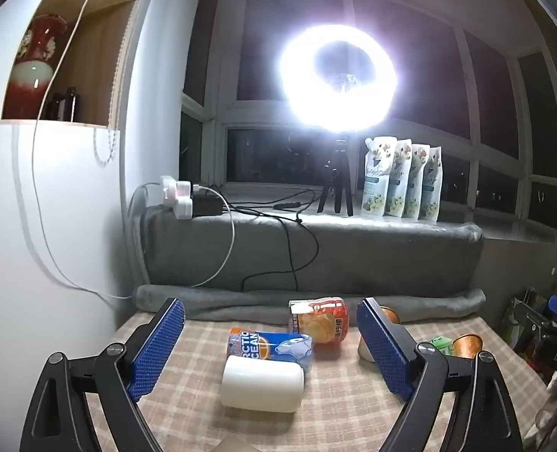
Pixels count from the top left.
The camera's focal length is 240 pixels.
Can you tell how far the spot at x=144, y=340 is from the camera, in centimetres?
The camera is 7.2 centimetres from the spot at x=144, y=340.
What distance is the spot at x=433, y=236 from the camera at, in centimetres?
Its depth is about 44.5 centimetres.
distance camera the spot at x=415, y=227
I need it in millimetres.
Roughly 457 millimetres.
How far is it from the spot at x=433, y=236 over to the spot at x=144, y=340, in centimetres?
Somewhere around 54.5 centimetres.
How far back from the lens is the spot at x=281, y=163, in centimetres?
It's about 121.1 centimetres away.
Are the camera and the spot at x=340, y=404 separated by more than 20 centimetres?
Yes
